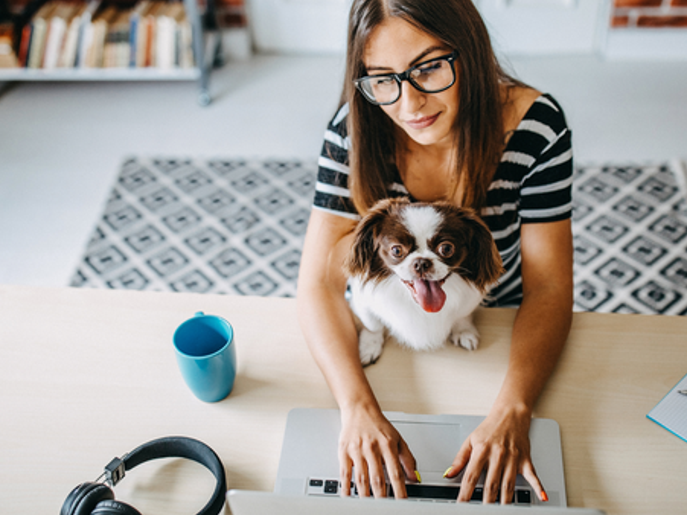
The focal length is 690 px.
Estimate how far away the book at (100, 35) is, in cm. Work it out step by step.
Endpoints: (108, 5), (91, 68)
Actual span ≈ 28.3 cm
Span in pixels = √((108 − 91)² + (68 − 5)²) = 65 px
Distance from the camera = focal length × actual span ÷ span in pixels = 690 × 28.3 ÷ 65 = 300.4 cm
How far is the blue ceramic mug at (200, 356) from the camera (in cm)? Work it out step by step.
Endpoints: (204, 313), (204, 402)
Actual span ≈ 12.7 cm
Span in pixels = 402 − 313 = 89 px
Distance from the camera = focal length × actual span ÷ span in pixels = 690 × 12.7 ÷ 89 = 98.5 cm
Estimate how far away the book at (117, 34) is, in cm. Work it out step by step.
Endpoints: (121, 9), (118, 67)
Actual span ≈ 25.3 cm
Span in pixels = √((121 − 118)² + (67 − 9)²) = 58 px
Distance from the camera = focal length × actual span ÷ span in pixels = 690 × 25.3 ÷ 58 = 301.0 cm
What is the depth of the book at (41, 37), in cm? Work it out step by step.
Endpoints: (49, 1), (32, 68)
Actual span ≈ 30.3 cm
Span in pixels = √((49 − 32)² + (68 − 1)²) = 69 px
Distance from the camera = focal length × actual span ÷ span in pixels = 690 × 30.3 ÷ 69 = 303.0 cm
